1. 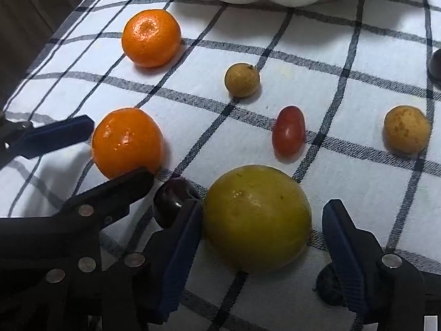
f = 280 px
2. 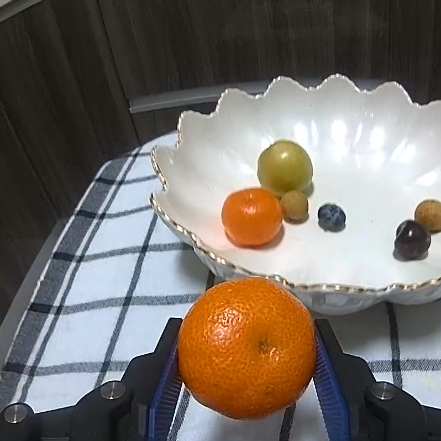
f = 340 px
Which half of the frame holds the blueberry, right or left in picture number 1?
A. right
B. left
A

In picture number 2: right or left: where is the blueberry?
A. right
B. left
A

